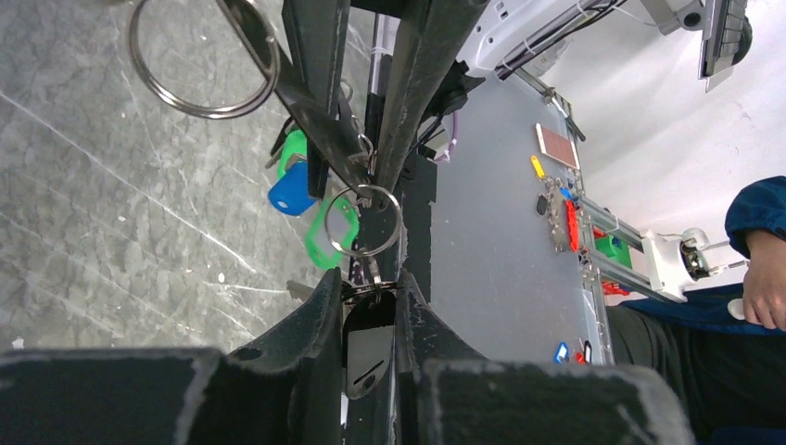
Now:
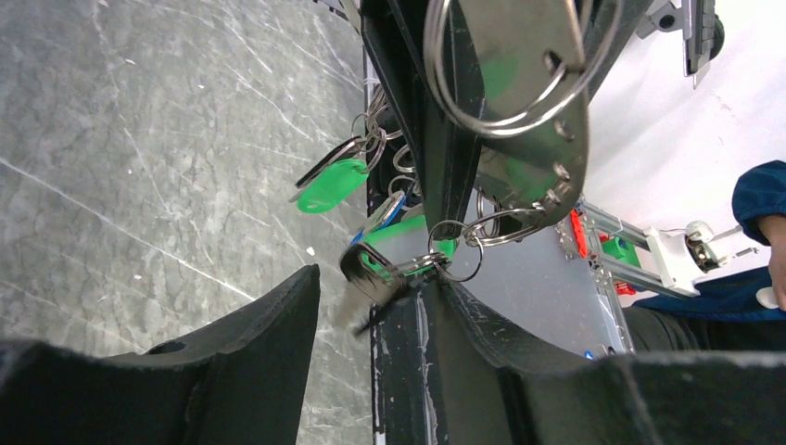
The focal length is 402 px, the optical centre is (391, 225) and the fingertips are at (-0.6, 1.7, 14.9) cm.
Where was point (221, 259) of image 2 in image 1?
[205, 210]
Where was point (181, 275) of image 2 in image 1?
[164, 222]
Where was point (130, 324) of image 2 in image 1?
[110, 263]
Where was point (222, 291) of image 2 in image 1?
[204, 242]
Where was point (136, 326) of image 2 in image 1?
[116, 265]
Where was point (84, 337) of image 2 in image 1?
[65, 270]
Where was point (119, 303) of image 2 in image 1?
[101, 242]
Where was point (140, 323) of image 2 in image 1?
[120, 262]
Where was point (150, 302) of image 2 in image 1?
[132, 244]
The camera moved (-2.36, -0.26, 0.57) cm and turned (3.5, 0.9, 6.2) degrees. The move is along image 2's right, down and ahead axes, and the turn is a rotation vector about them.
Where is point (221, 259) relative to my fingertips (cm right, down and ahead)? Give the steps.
In image 1: (205, 210)
Lens distortion: small
Corrected for the turn = (205, 210) rotated by (-3.5, -0.9, -6.2) degrees = (198, 255)
Shift in x = 198 - 221 = -23 px
Pixels from centre = 198 - 391 = -193 px
Depth = (focal length × move right - pixels from centre × move ahead) / shift = (402 × (-2.36) - (-193) × 0.57) / (-23) = (-948.72 - (-110.01)) / (-23) = -838.71 / (-23) = 36.5 cm
Right of the camera ≈ -15.6 cm
Down from the camera ≈ 3.1 cm
Offset = (right, down, depth) - fingertips = (-15.6, 3.1, 36.5) - (-0.6, 1.7, 14.9) = (-15.0, 1.4, 21.6) cm
Would closing now pinch that exact spot? no
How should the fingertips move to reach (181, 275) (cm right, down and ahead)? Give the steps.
In image 1: (164, 222)
Lens distortion: small
Corrected for the turn = (164, 222) rotated by (-3.5, -0.9, -6.2) degrees = (157, 272)
Shift in x = 157 - 181 = -24 px
Pixels from centre = 157 - 391 = -234 px
Depth = (focal length × move right - pixels from centre × move ahead) / shift = (402 × (-2.36) - (-234) × 0.57) / (-24) = (-948.72 - (-133.38)) / (-24) = -815.34 / (-24) = 34.0 cm
Right of the camera ≈ -18.0 cm
Down from the camera ≈ 4.3 cm
Offset = (right, down, depth) - fingertips = (-18.0, 4.3, 34.0) - (-0.6, 1.7, 14.9) = (-17.4, 2.6, 19.1) cm
Would closing now pinch that exact spot? no
